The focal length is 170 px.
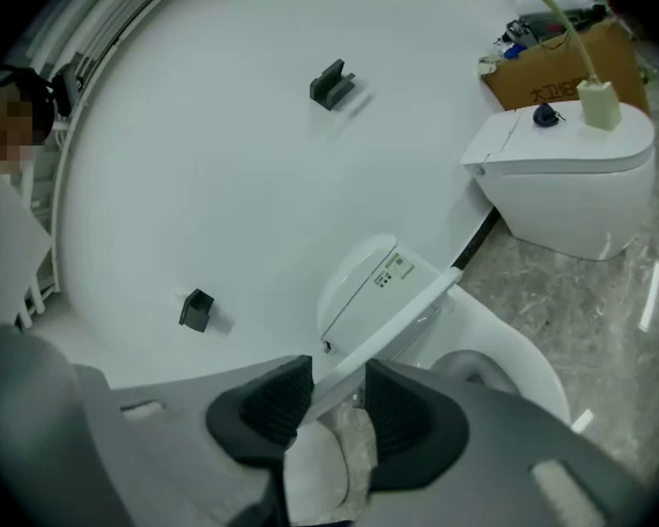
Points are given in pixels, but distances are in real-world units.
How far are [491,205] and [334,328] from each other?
1.090 metres

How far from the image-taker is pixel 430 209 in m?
0.736

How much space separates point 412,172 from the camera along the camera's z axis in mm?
678

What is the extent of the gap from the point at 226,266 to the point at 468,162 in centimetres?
111.2

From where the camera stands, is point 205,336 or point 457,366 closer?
point 457,366

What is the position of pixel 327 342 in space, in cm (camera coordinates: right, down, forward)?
(-0.7, 25.4, 52.9)

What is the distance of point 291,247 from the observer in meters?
0.738

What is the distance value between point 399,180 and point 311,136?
408 mm

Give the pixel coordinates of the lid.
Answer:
(398, 316)

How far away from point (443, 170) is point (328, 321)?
840 millimetres

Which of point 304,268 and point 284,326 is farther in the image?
point 284,326

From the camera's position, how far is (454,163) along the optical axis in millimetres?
671

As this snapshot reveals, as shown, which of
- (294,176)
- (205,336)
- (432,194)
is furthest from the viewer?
(205,336)

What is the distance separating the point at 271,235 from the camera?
71.4cm

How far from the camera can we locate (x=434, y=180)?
69.3 cm

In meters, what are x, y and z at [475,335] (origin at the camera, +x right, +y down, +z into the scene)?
(0.312, 0.154, 0.286)

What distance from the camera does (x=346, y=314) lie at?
1.644ft

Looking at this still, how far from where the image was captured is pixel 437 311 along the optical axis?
42.6 centimetres
